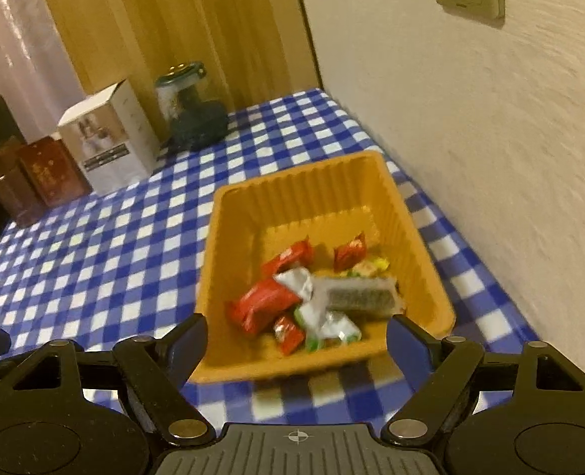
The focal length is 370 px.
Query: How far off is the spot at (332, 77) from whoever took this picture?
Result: 72.4cm.
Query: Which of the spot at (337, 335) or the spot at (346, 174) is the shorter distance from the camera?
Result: The spot at (337, 335).
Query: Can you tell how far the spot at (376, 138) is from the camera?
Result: 60.0cm.
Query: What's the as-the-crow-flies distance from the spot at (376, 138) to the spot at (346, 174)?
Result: 17.8cm.
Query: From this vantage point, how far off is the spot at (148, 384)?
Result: 7.1cm.
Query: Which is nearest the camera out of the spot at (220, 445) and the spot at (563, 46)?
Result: The spot at (220, 445).
